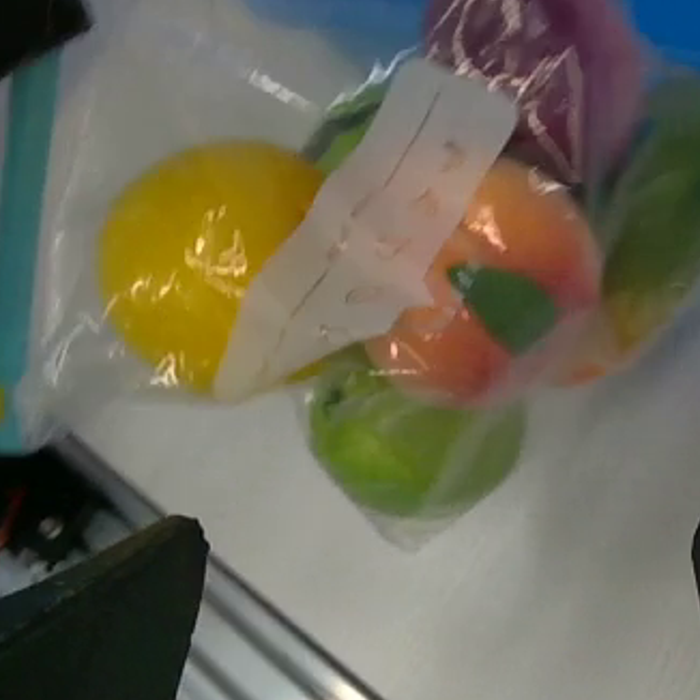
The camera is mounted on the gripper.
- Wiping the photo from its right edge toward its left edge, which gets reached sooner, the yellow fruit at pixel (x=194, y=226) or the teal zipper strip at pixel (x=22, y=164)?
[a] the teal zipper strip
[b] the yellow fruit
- [b] the yellow fruit
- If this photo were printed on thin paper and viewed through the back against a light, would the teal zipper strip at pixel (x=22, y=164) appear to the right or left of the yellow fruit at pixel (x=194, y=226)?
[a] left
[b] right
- [b] right
